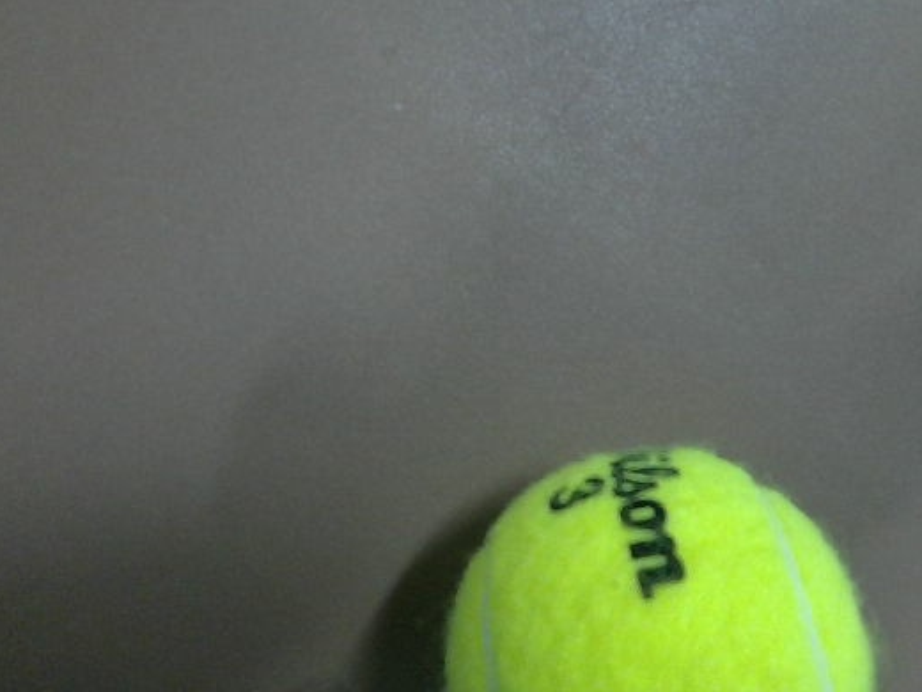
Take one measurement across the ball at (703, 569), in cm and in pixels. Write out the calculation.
True size ~ 6.1 cm
Edge pixels: (467, 569), (843, 569)
Size in the image = 843 - 467 = 376 px
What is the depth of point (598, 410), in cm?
17.3
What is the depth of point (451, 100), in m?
0.168
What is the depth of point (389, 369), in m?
0.164
